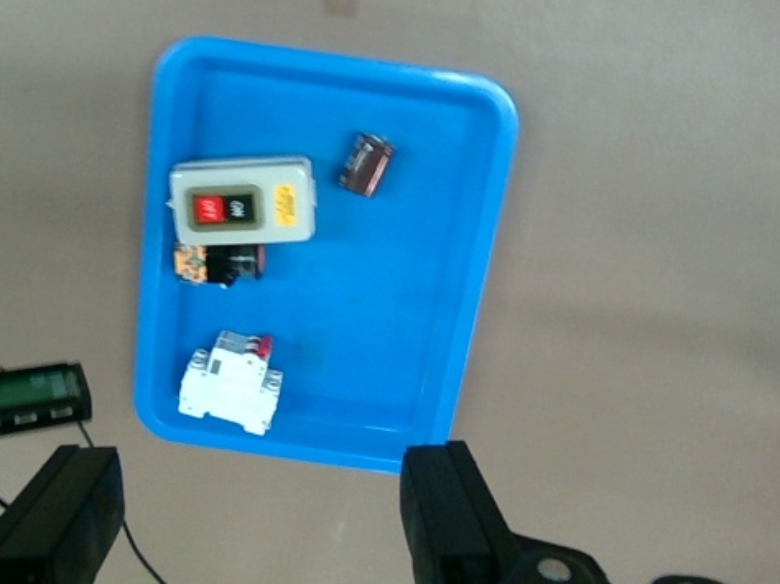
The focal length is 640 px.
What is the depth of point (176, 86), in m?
0.462
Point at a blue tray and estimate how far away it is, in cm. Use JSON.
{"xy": [366, 305], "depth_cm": 52.9}
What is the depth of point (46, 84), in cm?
48.9
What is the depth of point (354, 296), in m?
0.528
